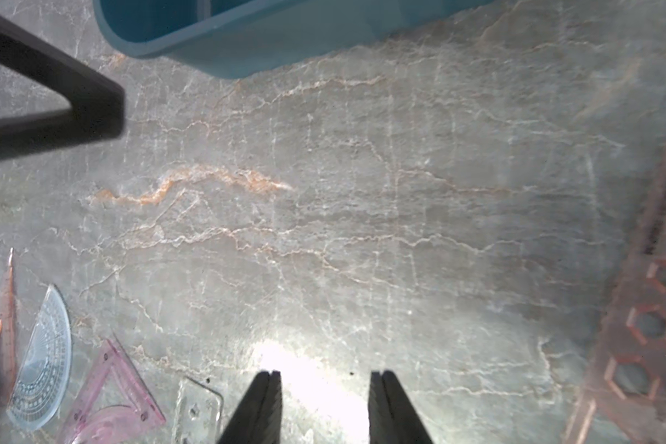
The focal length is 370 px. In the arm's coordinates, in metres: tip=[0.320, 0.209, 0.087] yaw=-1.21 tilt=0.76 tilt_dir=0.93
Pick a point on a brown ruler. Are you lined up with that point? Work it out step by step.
Brown ruler: pixel (665, 316)
Spot straight below the gripper: (403, 333)
Offset right in the picture ≈ 0.091 m
Offset up in the picture ≈ 0.014 m
Picture right, in the arm's axes = (cos(yaw), sin(yaw)) = (cos(-1.21), sin(-1.21)) = (0.353, -0.936)
Picture up, in the arm's axes = (-sin(yaw), cos(yaw)) = (0.936, 0.353)
Move = offset right · picture right + offset up · picture up = 0.091 · (0.353, -0.936) + 0.014 · (0.936, 0.353) = (0.045, -0.080) m
Target = tip + move = (0.320, 0.209) + (0.045, -0.080) = (0.365, 0.129) m
Distance to move = √(0.045² + (-0.080)²) = 0.092 m
Lined up (within 0.02 m)? 0.092 ≥ 0.02, so no
